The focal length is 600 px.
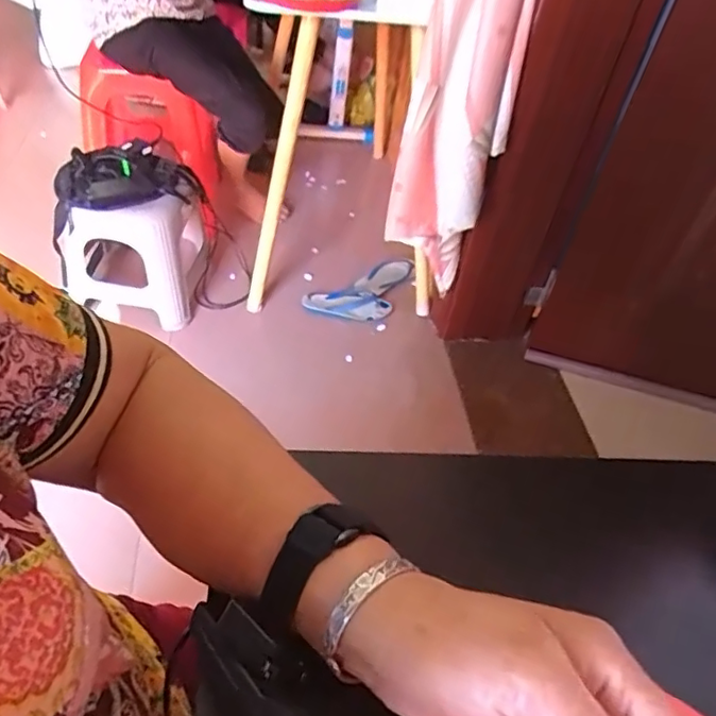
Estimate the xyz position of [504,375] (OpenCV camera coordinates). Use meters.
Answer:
(0.391, 0.047, 1.638)

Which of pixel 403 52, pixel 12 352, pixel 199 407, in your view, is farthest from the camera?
pixel 403 52

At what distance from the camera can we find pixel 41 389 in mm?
279

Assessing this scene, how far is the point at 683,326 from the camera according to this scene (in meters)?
1.621

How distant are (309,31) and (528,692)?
1.310 metres

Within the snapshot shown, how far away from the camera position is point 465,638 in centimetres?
21.0

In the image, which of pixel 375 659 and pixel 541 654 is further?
pixel 375 659

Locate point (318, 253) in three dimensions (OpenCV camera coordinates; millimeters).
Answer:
(-122, -317, 1834)

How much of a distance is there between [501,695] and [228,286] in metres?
1.597

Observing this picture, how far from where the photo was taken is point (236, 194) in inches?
71.12

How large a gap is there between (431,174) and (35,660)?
120.7cm

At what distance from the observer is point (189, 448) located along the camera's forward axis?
1.004ft

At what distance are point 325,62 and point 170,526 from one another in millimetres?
2292

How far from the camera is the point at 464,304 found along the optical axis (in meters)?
1.881

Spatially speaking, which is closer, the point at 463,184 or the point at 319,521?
the point at 319,521

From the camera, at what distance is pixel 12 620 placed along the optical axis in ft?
0.712

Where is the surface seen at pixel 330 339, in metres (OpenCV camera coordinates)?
(-0.072, -0.049, 1.591)

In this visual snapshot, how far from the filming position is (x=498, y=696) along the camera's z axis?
199 millimetres

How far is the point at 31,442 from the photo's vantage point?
28.0 centimetres

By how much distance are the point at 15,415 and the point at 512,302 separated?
1.710 metres

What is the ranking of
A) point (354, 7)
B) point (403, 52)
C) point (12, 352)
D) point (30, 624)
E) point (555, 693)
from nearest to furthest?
point (555, 693)
point (30, 624)
point (12, 352)
point (354, 7)
point (403, 52)

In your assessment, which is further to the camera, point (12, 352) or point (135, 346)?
point (135, 346)

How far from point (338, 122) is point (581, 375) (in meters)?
1.392
